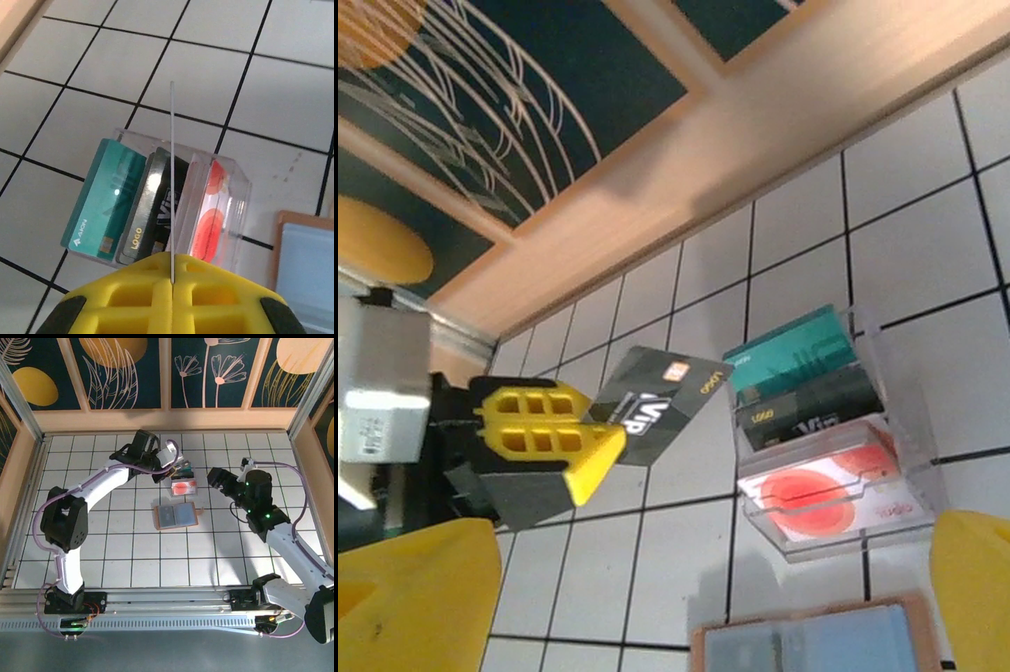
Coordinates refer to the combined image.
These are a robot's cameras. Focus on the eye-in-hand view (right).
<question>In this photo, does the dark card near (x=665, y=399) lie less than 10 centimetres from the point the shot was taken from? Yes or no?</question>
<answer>No.</answer>
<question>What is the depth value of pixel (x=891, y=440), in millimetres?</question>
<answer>Looks like 278 millimetres.</answer>
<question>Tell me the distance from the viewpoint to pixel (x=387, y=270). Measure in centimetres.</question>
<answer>That's 81.6 centimetres.</answer>
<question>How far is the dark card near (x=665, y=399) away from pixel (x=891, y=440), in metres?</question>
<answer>Just about 0.121 metres.</answer>
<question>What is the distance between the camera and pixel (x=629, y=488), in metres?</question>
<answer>Looks like 0.486 metres.</answer>
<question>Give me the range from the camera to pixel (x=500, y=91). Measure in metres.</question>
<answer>Estimated at 0.541 metres.</answer>
